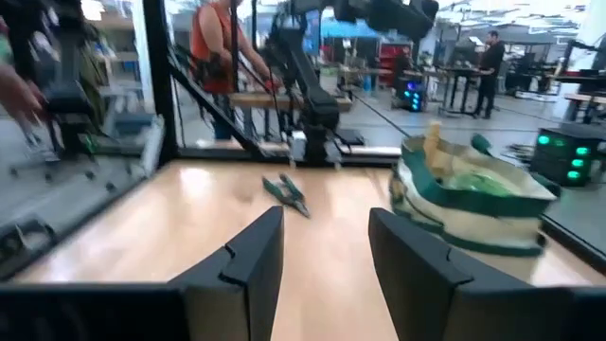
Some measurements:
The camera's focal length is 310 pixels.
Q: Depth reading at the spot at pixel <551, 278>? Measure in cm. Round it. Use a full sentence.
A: Looking through the camera, the spot at pixel <551, 278> is about 38 cm away.
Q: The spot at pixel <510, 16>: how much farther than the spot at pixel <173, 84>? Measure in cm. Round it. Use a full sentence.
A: The difference in camera distance, the spot at pixel <510, 16> minus the spot at pixel <173, 84>, is 332 cm.
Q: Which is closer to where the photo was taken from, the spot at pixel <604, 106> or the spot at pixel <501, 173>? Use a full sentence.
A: Comparing the spot at pixel <604, 106> and the spot at pixel <501, 173>, the smaller distance from the camera belongs to the spot at pixel <501, 173>.
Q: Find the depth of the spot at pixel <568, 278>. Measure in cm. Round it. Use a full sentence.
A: From where the picture was taken, the spot at pixel <568, 278> is about 38 cm away.
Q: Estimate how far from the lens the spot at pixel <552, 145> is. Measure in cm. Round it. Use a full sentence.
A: The camera is separated from the spot at pixel <552, 145> by 325 cm.
